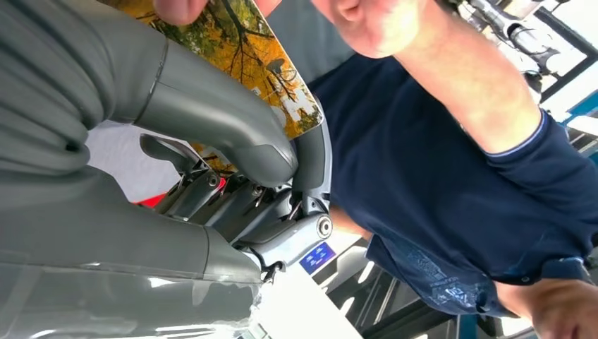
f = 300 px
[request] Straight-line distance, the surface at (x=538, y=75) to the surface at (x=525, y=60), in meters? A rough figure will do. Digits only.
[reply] 0.1
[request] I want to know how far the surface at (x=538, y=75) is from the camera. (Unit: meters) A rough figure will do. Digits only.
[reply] 1.6
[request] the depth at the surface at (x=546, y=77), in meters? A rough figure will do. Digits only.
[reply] 1.6
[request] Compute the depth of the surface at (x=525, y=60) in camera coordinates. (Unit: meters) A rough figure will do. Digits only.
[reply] 1.7
